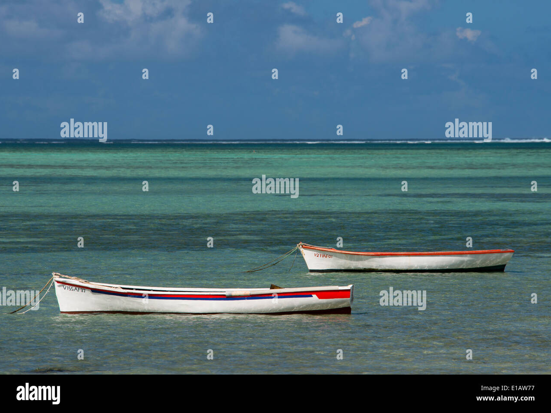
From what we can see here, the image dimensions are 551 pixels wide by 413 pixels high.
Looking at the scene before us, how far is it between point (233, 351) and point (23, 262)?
566 inches

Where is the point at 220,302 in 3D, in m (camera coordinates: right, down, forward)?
(-1.48, 2.56, 20.41)

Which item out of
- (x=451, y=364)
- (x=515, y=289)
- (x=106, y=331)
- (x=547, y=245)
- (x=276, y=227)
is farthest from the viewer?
(x=276, y=227)

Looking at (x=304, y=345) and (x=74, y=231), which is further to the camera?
(x=74, y=231)

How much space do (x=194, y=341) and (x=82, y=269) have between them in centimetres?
1077

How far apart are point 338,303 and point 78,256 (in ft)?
45.1

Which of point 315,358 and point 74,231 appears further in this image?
point 74,231

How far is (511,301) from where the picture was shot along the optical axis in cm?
2270

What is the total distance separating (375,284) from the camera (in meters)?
25.3

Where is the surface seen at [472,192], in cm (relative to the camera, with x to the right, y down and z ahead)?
(1722, -125, 6687)

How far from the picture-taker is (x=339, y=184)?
79.7 m

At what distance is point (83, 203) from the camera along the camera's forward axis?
180 ft

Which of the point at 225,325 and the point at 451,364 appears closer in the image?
the point at 451,364

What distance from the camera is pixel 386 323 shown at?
1995 centimetres

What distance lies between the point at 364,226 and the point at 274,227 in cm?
488

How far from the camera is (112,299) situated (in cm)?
2077

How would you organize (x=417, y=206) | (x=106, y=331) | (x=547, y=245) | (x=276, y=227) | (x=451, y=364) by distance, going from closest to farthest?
(x=451, y=364), (x=106, y=331), (x=547, y=245), (x=276, y=227), (x=417, y=206)

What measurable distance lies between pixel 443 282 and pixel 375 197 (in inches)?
1439

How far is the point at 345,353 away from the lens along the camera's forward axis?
17.3 metres

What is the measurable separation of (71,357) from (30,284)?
27.7 ft

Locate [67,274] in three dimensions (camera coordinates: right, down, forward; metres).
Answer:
(-7.29, 2.37, 26.72)

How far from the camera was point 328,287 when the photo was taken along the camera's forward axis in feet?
67.6

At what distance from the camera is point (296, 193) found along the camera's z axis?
64.9m
